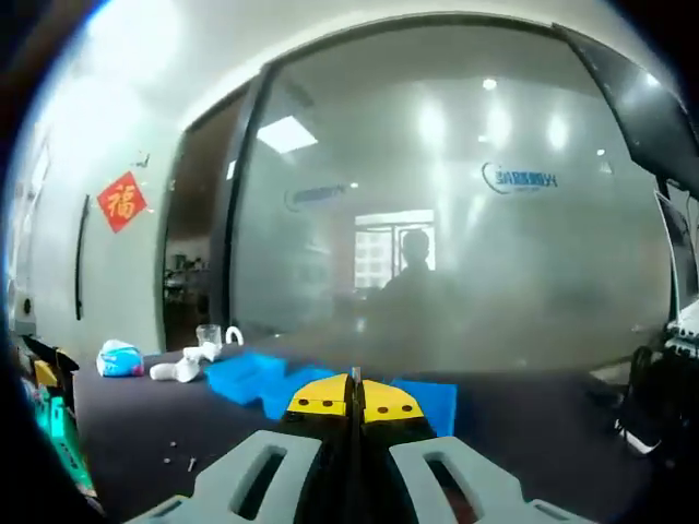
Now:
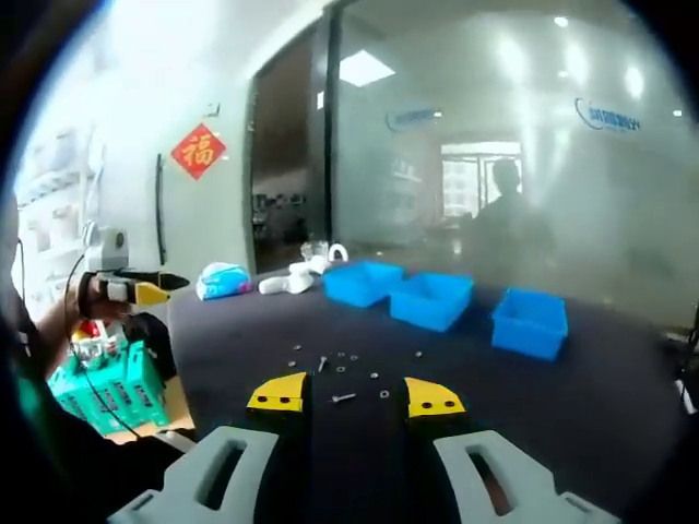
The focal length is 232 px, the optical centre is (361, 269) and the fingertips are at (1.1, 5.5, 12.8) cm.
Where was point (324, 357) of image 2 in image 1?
[193, 458]
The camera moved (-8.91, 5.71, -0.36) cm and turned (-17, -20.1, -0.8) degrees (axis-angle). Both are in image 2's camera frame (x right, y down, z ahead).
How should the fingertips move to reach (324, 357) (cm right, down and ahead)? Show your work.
Match in image 1: (193, 458)
Lens distortion: too large to triangulate
Depth by eye ≈ 29.4 cm
Right of the camera ≈ -5.0 cm
Down from the camera ≈ 11.8 cm
Offset = (right, down, depth) - fingertips = (-5.0, 11.8, 29.4) - (1.1, 5.5, 12.8) = (-6.1, 6.3, 16.6) cm
Between the fingers? no
